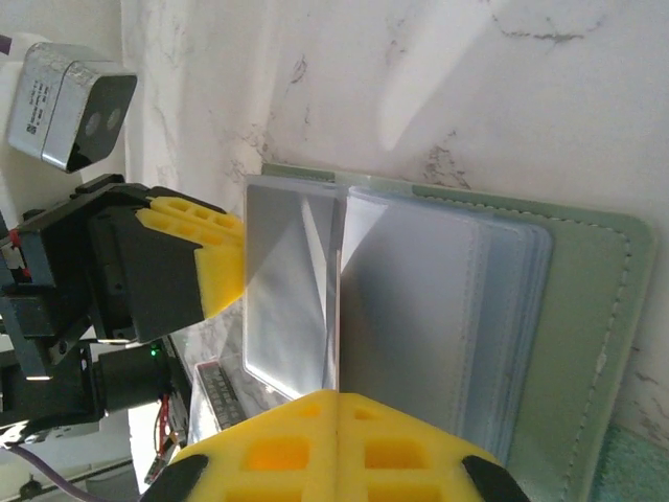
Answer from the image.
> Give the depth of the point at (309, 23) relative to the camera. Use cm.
15.8 centimeters, roughly.
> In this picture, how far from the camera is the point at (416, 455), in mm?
Somewhere near 70 millimeters.
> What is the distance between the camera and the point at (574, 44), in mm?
Roughly 81 millimeters from the viewpoint.
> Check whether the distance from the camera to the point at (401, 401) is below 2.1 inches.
No
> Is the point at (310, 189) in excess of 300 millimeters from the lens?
No
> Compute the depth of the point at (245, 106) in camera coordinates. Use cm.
About 21.6 centimeters.
